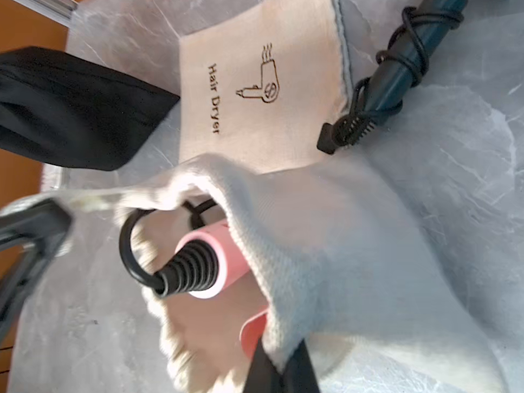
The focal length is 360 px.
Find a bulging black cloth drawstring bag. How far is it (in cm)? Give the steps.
Position in the image: (49, 104)
Edge pixels: (42, 162), (78, 58)
Span in the image = sqrt((78 - 42)^2 + (162 - 58)^2) = 110 px
Actual span ≈ 12.8 cm
Depth = focal length * actual span / span in the image = 360 * 12.8 / 110 = 41.9 cm
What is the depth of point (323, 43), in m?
0.400
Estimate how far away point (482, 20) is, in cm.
32.6
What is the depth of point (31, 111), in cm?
40.4
